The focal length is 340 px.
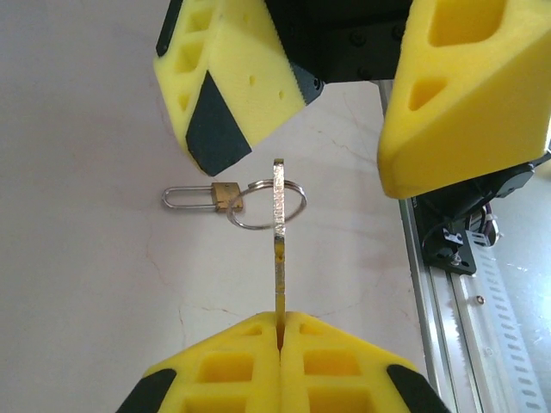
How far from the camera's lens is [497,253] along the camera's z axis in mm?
444

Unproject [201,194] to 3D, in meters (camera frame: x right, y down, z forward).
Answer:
(-0.071, -0.012, 0.325)

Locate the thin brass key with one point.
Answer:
[278,228]

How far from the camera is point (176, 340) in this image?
24.6 cm

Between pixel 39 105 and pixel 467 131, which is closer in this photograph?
pixel 467 131

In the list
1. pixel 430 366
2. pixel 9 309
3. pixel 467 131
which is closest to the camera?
pixel 467 131

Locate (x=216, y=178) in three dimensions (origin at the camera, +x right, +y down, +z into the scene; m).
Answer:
(-0.060, -0.028, 0.344)

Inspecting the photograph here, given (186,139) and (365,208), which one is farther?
(365,208)

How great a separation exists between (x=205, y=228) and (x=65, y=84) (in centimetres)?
21.0

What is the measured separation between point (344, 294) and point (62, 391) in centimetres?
22.9

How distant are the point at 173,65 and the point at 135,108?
0.29 metres

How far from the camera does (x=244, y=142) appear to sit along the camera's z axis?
0.10m

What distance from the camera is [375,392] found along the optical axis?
2.24 inches

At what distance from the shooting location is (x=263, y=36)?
0.348ft

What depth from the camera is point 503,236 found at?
471 millimetres

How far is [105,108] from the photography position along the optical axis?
13.46 inches

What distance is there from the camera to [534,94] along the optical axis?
0.06 meters

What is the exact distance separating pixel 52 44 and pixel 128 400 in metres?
0.43
